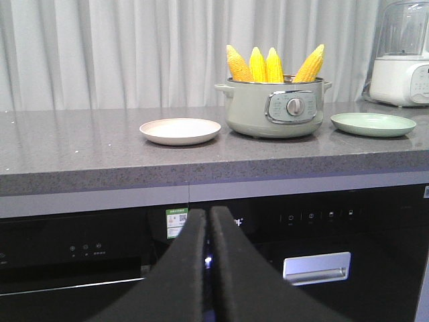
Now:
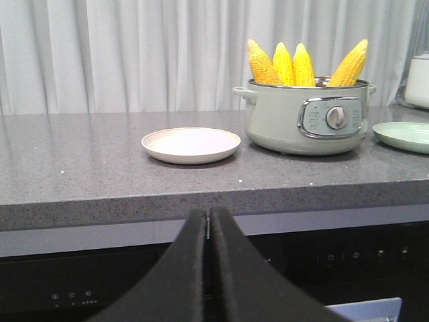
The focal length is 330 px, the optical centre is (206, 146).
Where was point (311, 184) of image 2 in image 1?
[272, 157]
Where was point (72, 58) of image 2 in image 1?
[77, 60]
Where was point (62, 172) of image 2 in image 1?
[76, 151]
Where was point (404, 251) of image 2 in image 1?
[350, 213]
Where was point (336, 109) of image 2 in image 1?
[294, 100]
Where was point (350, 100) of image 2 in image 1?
[306, 93]
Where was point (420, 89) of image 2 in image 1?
[382, 86]
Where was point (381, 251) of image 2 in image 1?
[331, 213]
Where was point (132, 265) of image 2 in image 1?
[134, 222]
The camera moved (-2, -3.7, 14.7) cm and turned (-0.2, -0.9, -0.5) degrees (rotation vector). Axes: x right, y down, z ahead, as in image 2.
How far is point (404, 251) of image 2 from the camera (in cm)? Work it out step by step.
In image 1: (350, 213)
Lens distortion: small
With the camera's turn undone = (350, 213) rotated by (0.2, 0.9, 0.5) degrees = (356, 214)
Disparity in x = 356 - 404 = -48 px
Pixels from centre = 356 - 206 = 150 px
Depth = (focal length · move right - pixels from centre · move ahead) / disparity = (330 · (-2) - 150 · 14.7) / (-48) = (-660 - 2205) / (-48) = -2865 / (-48) = 59.7 cm
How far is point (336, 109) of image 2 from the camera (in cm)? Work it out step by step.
In image 1: (294, 100)
Lens distortion: small
With the camera's turn undone = (294, 100) rotated by (0.2, 0.9, 0.5) degrees = (300, 99)
Disparity in x = 300 - 336 = -36 px
Pixels from centre = 300 - 206 = 94 px
Depth = (focal length · move right - pixels from centre · move ahead) / disparity = (330 · (-2) - 94 · 14.7) / (-36) = (-660 - 1381.8) / (-36) = -2041.8 / (-36) = 56.7 cm
